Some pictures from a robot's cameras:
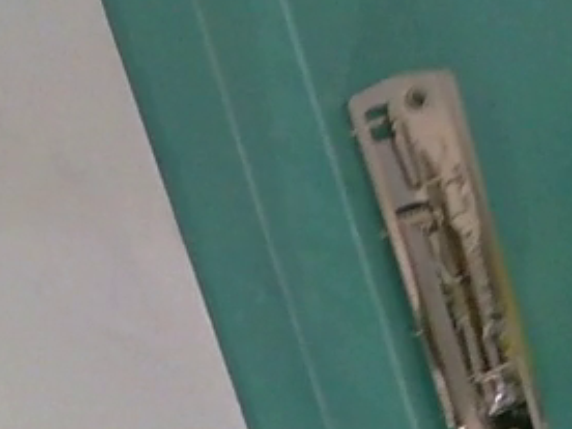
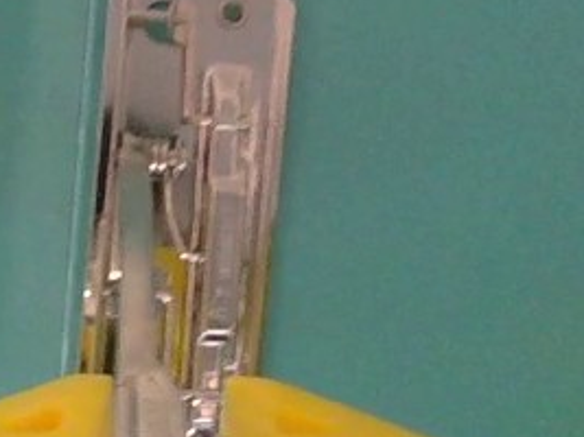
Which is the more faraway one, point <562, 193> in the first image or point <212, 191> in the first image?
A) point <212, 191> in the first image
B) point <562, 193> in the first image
B) point <562, 193> in the first image
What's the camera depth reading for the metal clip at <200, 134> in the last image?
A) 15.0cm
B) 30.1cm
A) 15.0cm
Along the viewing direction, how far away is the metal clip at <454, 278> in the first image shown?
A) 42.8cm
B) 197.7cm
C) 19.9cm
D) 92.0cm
C) 19.9cm
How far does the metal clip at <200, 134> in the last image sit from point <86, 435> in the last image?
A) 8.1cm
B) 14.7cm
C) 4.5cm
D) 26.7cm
A) 8.1cm
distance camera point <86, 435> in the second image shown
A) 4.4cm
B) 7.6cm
B) 7.6cm
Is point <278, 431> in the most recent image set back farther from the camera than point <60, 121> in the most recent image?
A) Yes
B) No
B) No
